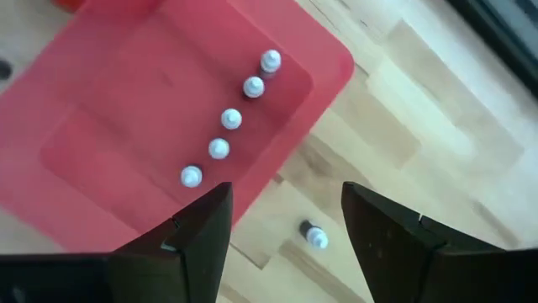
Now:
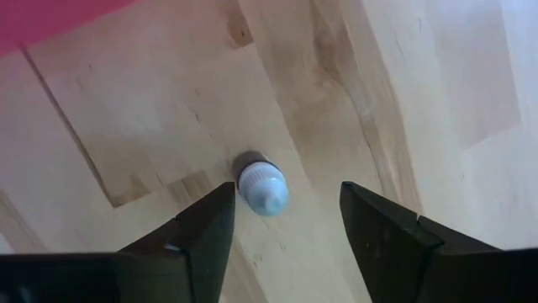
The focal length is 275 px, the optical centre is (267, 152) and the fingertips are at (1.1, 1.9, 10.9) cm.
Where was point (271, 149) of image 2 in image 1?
[314, 218]
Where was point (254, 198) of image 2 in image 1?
[315, 242]
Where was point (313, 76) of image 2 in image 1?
[313, 178]
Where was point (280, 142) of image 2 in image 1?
[316, 214]
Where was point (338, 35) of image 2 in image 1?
[316, 157]
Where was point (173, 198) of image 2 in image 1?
[281, 255]
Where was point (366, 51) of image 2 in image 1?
[331, 156]
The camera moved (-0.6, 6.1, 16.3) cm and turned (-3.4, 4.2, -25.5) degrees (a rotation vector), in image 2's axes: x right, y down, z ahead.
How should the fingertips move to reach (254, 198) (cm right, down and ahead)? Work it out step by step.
In image 1: (315, 242)
Lens distortion: small
With the camera's turn undone = (315, 242) rotated by (3.4, -4.2, 25.5) degrees = (256, 232)
Disparity in y = 232 − 198 = 34 px
Pixels from centre = 232 − 152 = 80 px
Depth = (focal length × move down − pixels from centre × move ahead) / disparity = (275 × 6.1 − 80 × 16.3) / 34 = (1677.5 − 1304) / 34 = 373.5 / 34 = 11.0 cm
Right of the camera = (x − centre x) × depth / focal length = (254 − 267) × 11.0 / 275 = -0.5 cm
Down from the camera = (y − centre y) × depth / focal length = (198 − 152) × 11.0 / 275 = 1.8 cm
From the fingertips = (right, down, depth) − fingertips = (-0.5, 1.8, 11.0) − (1.1, 1.9, 10.9) = (-1.6, -0.1, 0.1) cm
Between the fingers? yes
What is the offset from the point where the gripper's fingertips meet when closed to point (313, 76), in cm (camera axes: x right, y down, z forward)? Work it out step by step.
In image 1: (313, 178)
Lens distortion: small
With the camera's turn undone = (313, 178) rotated by (3.4, -4.2, 25.5) degrees = (281, 175)
Disparity in y = 175 − 76 = 99 px
Pixels from centre = 175 − 152 = 23 px
Depth = (focal length × move down − pixels from centre × move ahead) / disparity = (275 × 6.1 − 23 × 16.3) / 99 = (1677.5 − 374.9) / 99 = 1302.6 / 99 = 13.2 cm
Right of the camera = (x − centre x) × depth / focal length = (313 − 267) × 13.2 / 275 = 2.2 cm
Down from the camera = (y − centre y) × depth / focal length = (76 − 152) × 13.2 / 275 = -3.6 cm
From the fingertips = (right, down, depth) − fingertips = (2.2, -3.6, 13.2) − (1.1, 1.9, 10.9) = (1.1, -5.5, 2.3) cm
Between the fingers? no
